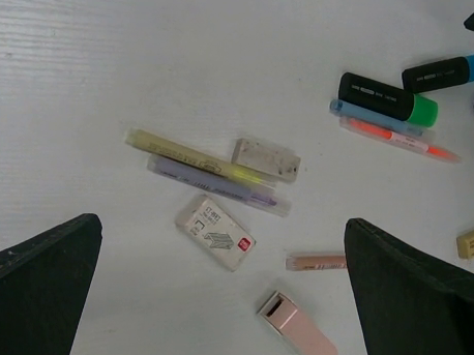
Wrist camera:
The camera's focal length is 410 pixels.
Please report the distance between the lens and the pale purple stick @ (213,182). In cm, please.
29.9 cm.
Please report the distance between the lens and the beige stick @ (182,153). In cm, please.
28.7 cm.
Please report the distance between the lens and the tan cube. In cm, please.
41.2 cm.
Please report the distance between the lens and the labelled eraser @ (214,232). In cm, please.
29.3 cm.
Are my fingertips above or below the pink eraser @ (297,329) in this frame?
Above.
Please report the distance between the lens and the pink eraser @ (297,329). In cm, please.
30.7 cm.
